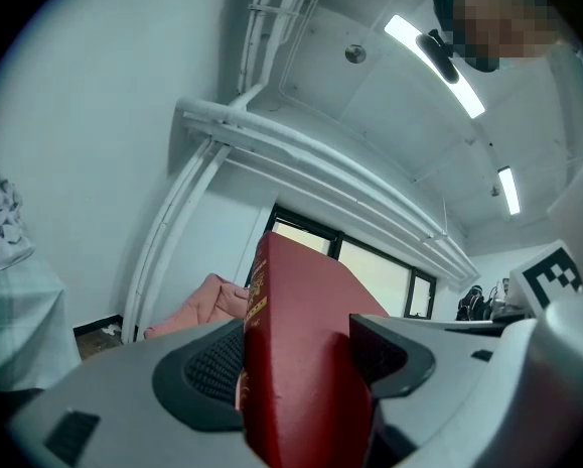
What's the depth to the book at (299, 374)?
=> About 69 mm from the camera.
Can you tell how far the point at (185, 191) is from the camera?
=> Around 1073 mm.
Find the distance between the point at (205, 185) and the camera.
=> About 1137 mm.
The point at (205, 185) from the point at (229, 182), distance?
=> ~287 mm
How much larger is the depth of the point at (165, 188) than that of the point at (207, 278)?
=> Around 235 mm, I think.
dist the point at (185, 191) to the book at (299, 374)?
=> roughly 1392 mm
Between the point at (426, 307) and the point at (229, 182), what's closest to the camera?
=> The point at (229, 182) is closer to the camera.
